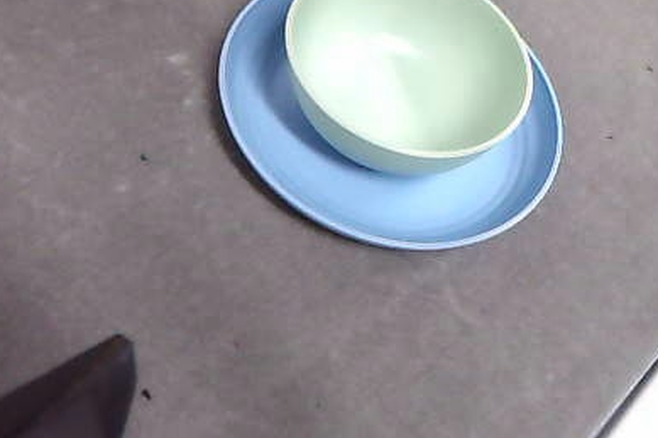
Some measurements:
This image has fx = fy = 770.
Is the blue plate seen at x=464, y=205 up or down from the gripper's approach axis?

Down.

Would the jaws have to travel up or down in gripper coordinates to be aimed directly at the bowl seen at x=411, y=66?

Down.

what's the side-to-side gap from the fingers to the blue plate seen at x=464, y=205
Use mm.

Right 23 millimetres.

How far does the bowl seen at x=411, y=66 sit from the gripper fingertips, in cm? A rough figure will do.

About 36 centimetres.

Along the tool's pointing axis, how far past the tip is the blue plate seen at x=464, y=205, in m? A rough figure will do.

About 0.29 metres.

